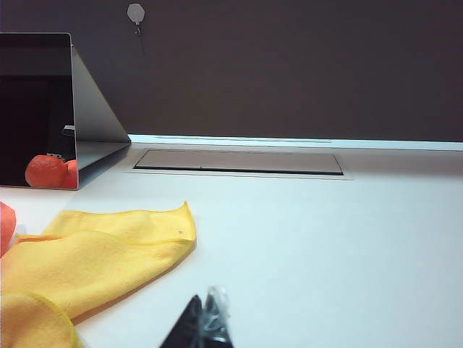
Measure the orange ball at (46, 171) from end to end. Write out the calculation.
Real span ~ 6.7 cm
Edges: (25, 171), (67, 171)
Span in pixels = 67 - 25 = 42 px
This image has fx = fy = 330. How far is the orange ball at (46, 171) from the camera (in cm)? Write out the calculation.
Distance = focal length * real span / span in pixels = 330 * 6.7 / 42 = 52.6 cm
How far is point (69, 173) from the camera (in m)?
0.514
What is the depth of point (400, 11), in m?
0.572
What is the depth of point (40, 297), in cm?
26.1
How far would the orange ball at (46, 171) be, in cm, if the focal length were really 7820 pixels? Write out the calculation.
Distance = focal length * real span / span in pixels = 7820 * 6.7 / 42 = 1247.5 cm
